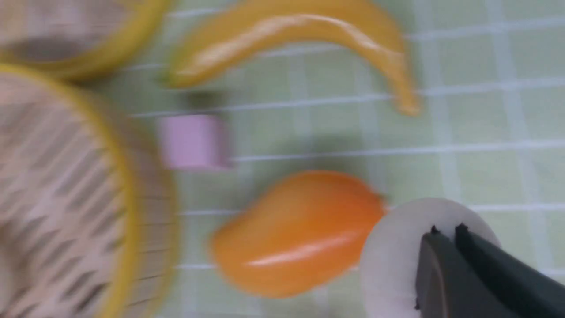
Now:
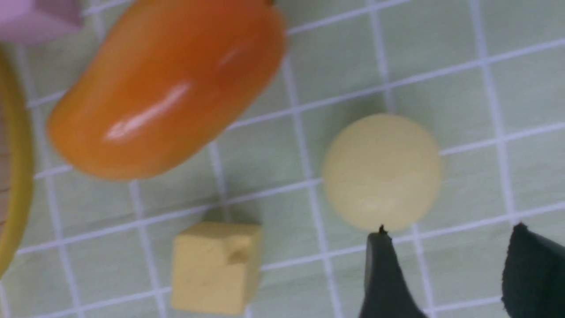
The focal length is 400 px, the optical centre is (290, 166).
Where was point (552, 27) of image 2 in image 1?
out of view
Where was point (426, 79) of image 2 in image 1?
hidden
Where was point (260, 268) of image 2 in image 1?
out of view
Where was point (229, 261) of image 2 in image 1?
out of view
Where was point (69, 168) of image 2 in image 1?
[210, 266]
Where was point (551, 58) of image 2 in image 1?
out of view
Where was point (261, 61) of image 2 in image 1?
hidden
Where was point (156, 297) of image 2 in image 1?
out of view
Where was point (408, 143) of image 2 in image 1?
out of view
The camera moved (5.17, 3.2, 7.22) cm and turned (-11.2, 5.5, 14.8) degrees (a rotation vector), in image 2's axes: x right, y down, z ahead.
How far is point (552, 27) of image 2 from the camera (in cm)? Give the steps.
In image 1: out of view, so can't triangulate
Depth ≈ 19.6 cm
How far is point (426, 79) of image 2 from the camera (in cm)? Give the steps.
In image 1: hidden, so can't triangulate
Depth ≈ 20.5 cm
